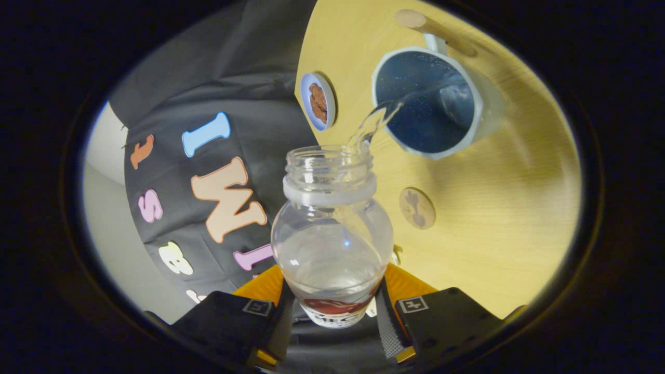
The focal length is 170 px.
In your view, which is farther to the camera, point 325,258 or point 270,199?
point 270,199

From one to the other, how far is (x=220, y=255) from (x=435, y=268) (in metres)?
0.838

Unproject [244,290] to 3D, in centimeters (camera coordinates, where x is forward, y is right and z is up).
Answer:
(8.1, -6.0, -7.2)

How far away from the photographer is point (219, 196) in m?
0.619

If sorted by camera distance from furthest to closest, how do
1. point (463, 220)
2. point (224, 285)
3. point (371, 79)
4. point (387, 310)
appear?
point (224, 285)
point (371, 79)
point (463, 220)
point (387, 310)

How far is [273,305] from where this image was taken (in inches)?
2.66

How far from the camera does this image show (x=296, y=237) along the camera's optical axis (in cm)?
7.6

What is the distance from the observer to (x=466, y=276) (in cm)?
16.4

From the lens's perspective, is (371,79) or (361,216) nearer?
(361,216)

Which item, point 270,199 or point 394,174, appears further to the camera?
point 270,199

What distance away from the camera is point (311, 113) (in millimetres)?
478

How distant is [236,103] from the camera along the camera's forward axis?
60.8cm

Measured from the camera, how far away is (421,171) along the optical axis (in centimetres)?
21.6

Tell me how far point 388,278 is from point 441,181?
151 mm

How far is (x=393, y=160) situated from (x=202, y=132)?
85.7 cm

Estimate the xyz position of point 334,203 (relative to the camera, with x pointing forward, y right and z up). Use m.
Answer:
(0.071, -0.001, -0.005)

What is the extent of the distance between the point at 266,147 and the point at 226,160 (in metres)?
0.196

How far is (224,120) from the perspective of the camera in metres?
0.607

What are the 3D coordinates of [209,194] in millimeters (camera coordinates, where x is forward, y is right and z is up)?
(605, -567, -4)

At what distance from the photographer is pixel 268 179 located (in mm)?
683

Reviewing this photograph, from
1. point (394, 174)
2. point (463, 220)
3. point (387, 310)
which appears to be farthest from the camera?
point (394, 174)

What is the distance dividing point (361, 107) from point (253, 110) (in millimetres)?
611

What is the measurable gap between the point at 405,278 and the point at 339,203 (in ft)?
0.269
